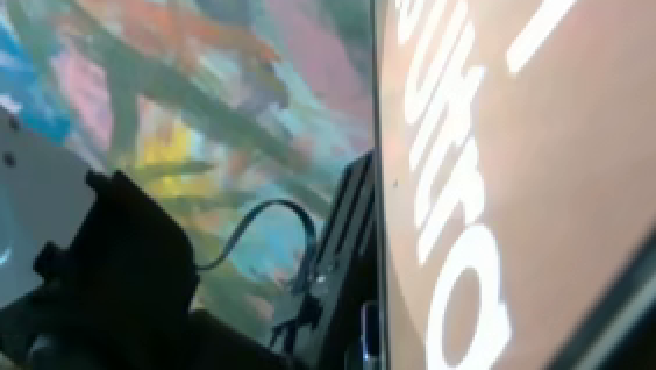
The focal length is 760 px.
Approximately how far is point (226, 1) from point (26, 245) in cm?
70.1

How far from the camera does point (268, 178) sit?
1182 mm

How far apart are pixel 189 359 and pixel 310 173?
811 mm

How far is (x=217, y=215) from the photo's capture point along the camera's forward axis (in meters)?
1.301

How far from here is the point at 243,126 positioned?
111.2cm

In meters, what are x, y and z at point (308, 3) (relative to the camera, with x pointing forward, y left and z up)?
(0.914, 0.022, 0.215)

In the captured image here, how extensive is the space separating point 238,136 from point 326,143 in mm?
140

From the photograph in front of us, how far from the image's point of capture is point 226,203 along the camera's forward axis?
127.0 cm

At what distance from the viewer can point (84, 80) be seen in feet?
3.746

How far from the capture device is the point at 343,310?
39.1 cm

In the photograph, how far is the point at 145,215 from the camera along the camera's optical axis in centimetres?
33.4

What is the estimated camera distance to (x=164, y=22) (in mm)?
1009

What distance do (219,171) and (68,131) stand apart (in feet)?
0.852

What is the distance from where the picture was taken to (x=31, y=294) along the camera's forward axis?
0.299 m

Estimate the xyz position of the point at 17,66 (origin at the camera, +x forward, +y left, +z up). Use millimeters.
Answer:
(1163, 465, 177)

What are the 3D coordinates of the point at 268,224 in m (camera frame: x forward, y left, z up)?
(1.275, 0.098, -0.068)
